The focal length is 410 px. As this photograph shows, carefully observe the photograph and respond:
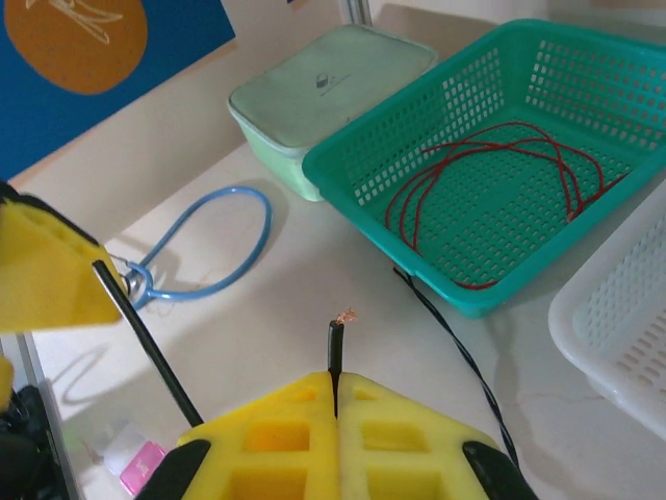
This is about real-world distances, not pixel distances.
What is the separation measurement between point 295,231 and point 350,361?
0.196 m

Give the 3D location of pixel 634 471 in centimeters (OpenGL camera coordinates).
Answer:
(21.8, -15.9, -29.2)

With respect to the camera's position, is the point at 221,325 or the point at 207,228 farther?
the point at 207,228

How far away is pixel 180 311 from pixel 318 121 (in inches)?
11.41

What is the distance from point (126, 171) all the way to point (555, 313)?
2.041ft

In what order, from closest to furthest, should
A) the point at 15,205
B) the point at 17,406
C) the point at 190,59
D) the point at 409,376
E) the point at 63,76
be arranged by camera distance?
the point at 15,205
the point at 409,376
the point at 17,406
the point at 63,76
the point at 190,59

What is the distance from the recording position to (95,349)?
0.495 m

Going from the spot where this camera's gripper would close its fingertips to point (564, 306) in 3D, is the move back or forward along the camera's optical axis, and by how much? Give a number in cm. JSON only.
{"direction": "forward", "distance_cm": 17.8}

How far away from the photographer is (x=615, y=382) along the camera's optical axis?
0.236 metres

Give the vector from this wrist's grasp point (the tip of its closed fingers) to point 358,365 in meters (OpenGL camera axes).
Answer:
(0.025, -0.078, -0.302)

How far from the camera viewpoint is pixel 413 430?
71 mm

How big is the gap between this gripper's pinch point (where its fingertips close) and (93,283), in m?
0.128

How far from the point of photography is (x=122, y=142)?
61.5cm

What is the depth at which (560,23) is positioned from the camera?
1.550 ft

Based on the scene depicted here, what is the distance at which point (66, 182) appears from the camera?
1.946 feet

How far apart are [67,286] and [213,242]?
1.285 feet

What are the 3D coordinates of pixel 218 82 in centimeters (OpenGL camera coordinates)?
(-18.4, 27.2, -66.2)

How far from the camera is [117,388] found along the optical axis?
453 millimetres

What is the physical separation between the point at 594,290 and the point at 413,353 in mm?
164

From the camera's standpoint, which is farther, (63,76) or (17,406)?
(63,76)

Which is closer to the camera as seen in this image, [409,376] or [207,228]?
[409,376]

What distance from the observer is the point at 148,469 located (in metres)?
0.366

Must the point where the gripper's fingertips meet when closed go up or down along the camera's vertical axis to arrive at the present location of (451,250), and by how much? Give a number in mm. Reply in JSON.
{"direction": "up", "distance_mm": 33}

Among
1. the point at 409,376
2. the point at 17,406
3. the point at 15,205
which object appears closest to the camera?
the point at 15,205

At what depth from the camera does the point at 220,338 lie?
0.458 m

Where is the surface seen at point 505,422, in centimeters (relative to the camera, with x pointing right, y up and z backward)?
(14.3, -14.1, -33.2)

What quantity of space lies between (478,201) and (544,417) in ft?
0.791
